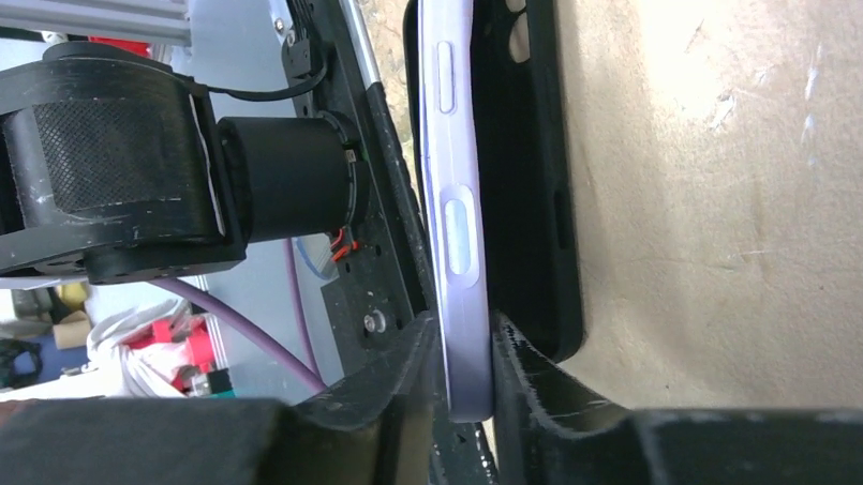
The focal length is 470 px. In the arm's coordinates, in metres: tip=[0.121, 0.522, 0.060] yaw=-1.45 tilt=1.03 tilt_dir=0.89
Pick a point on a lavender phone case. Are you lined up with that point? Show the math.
Lavender phone case: at (462, 334)
Where the gripper would land, going straight down: (538, 323)
Gap right in the picture ≈ 0.023 m (as if seen from straight overhead; perspective puts the point's pixel left of the landing spot)
Gap up in the picture ≈ 0.012 m (as if seen from straight overhead; perspective puts the point's pixel below the landing spot)
Picture right, in the arm's axes = (cos(yaw), sin(yaw)) = (cos(-1.45), sin(-1.45)) = (0.121, -0.993)
Picture up, in the arm's axes = (-sin(yaw), cos(yaw)) = (0.993, 0.121)
Move = gap right · picture right + gap up · picture up = 0.023 · (0.121, -0.993) + 0.012 · (0.993, 0.121) = (0.015, -0.021) m
Target = tip + move = (0.121, 0.522) + (0.015, -0.021) = (0.136, 0.501) m
Distance to move = √(0.015² + (-0.021)²) = 0.026 m
Lined up (within 0.02 m)? 0.026 ≥ 0.02, so no
